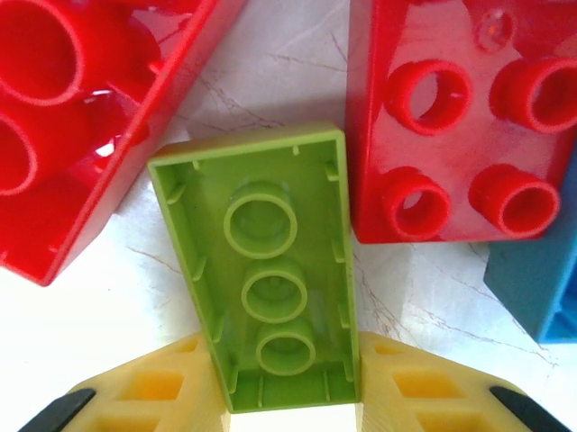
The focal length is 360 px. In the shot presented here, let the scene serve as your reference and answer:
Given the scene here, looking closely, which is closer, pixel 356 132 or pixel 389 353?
pixel 356 132

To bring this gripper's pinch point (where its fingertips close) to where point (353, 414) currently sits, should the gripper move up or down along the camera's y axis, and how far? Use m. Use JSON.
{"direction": "down", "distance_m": 0.024}

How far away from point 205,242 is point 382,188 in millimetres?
35

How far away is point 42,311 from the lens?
88 mm

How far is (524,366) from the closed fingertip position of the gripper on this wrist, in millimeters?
66

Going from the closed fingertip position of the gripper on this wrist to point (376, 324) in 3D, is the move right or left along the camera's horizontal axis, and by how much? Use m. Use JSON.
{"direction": "right", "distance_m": 0.022}

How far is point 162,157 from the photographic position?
5.7cm

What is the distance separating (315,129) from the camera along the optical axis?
0.189ft

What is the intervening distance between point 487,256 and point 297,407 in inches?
2.24

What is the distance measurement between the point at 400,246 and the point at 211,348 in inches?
1.86

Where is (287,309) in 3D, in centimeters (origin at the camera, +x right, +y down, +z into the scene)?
(0.1, 1.9, 7.2)

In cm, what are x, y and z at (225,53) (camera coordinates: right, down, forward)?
(-1.0, -2.9, 6.3)

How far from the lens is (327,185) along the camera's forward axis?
0.064 meters

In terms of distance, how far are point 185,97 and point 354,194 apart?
0.119 ft

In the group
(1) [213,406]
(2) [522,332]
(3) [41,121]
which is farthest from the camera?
(2) [522,332]

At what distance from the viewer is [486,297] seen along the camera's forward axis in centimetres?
8.8

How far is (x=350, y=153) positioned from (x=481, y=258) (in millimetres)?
46

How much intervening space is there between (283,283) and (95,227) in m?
0.037

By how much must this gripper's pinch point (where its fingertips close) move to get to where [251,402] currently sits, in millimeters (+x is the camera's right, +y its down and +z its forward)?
(-9, 8, -10)

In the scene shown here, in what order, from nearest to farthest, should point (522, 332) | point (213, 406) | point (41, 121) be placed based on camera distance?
1. point (41, 121)
2. point (213, 406)
3. point (522, 332)

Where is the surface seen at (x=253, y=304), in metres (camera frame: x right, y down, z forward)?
(-0.006, 0.018, 0.071)

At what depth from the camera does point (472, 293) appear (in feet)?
0.286

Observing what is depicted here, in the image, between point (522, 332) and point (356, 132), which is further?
point (522, 332)

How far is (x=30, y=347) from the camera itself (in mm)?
93

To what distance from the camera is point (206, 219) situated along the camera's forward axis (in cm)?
6.7

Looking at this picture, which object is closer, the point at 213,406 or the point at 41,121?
the point at 41,121

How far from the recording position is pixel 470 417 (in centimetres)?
5.7
